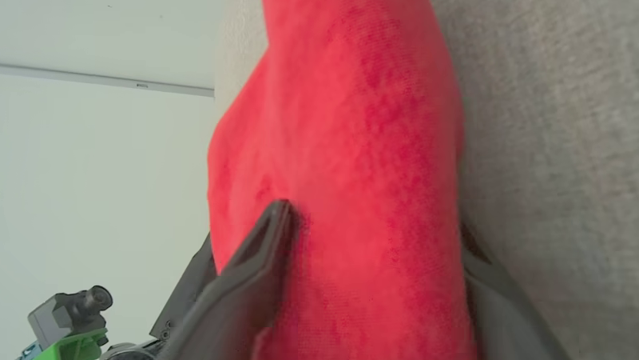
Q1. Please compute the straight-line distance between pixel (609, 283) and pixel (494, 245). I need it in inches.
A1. 1 inch

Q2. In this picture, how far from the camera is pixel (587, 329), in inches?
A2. 3 inches

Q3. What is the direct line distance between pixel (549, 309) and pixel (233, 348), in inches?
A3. 3 inches

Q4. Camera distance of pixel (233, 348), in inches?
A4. 3 inches

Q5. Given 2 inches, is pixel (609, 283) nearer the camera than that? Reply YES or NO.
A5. NO

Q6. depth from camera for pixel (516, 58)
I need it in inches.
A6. 3 inches

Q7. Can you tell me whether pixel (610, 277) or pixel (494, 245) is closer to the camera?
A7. pixel (610, 277)

